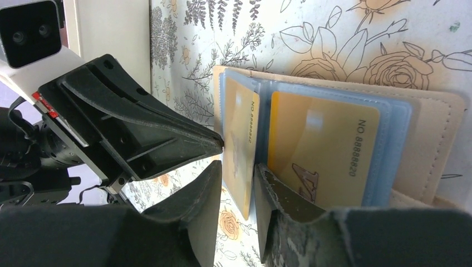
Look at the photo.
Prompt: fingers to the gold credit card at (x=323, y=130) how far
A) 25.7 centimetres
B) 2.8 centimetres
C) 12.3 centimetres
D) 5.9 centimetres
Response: D)

